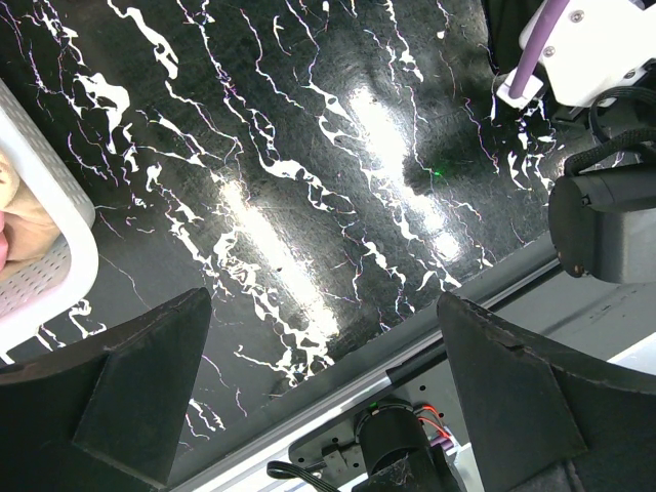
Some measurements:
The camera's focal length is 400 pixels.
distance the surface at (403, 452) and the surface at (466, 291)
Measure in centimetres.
Roughly 15.4 centimetres
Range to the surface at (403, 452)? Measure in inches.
Roughly 13.0 inches
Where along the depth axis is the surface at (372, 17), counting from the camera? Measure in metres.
Roughly 0.297 metres
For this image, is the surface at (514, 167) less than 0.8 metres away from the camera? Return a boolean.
True
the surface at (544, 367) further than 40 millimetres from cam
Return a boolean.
True
